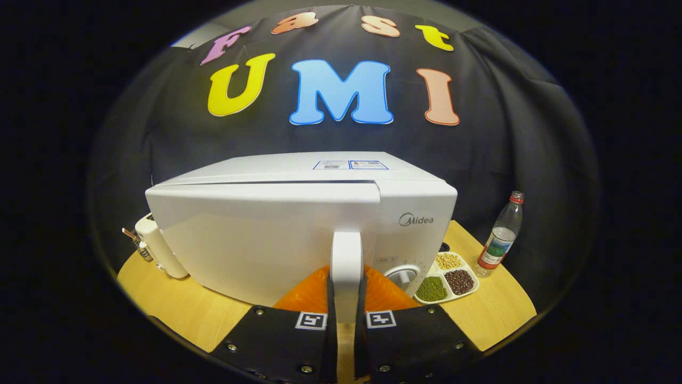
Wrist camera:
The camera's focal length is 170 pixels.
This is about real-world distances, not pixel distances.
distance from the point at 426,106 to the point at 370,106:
204 mm
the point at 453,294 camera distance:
224 mm
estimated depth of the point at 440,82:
434 mm
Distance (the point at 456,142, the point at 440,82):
279 mm
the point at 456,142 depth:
513 mm
